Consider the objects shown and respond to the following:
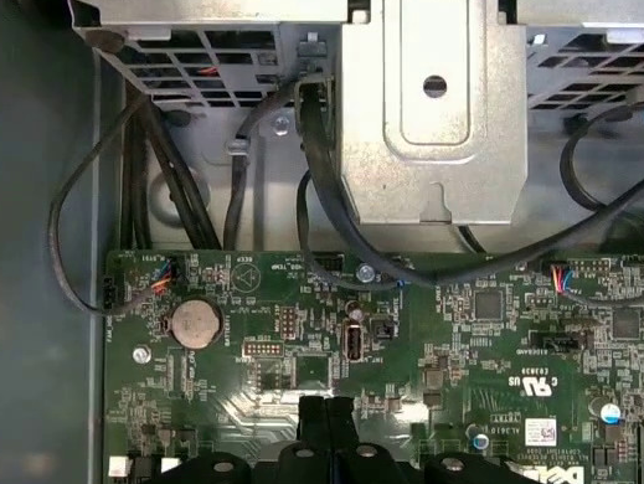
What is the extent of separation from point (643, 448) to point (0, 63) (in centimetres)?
27.3

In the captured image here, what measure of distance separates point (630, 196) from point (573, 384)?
0.264 ft

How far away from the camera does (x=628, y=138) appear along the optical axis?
8.99 inches

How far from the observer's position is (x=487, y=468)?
0.356 ft

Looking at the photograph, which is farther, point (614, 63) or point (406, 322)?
point (406, 322)

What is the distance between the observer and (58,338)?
172mm

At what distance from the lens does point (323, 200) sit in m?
0.142

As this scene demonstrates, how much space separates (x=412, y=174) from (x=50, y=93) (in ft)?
0.411

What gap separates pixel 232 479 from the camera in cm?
10.1

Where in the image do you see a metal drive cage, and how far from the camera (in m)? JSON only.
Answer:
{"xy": [437, 86], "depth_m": 0.130}

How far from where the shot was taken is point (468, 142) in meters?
0.128

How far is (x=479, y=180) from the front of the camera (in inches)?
5.05

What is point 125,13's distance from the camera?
0.127 meters

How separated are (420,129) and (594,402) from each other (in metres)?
0.155

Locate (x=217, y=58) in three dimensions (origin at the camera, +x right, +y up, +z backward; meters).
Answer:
(-0.033, 0.059, -0.155)

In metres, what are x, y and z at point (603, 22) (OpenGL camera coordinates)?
(0.075, 0.059, -0.132)

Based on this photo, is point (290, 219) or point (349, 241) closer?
point (349, 241)

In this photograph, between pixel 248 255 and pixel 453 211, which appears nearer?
pixel 453 211
